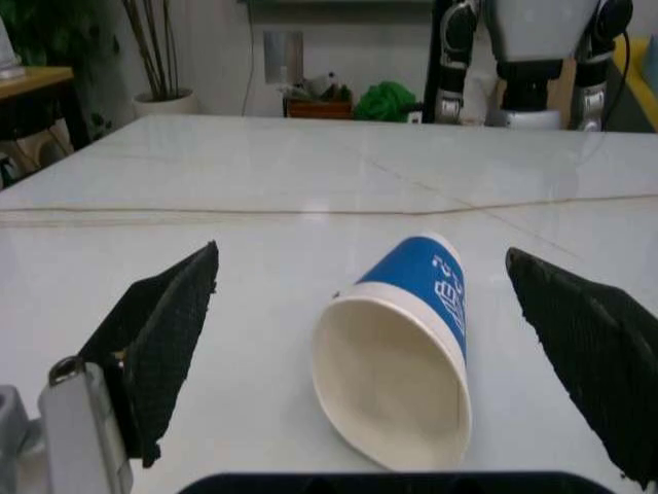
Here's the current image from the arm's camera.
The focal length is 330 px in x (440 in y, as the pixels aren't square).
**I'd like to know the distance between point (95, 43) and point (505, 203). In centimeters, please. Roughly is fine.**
258 cm.

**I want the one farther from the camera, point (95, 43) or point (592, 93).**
Point (95, 43).

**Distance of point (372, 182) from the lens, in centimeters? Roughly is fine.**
46 cm.

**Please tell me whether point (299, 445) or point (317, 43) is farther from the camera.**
Point (317, 43).

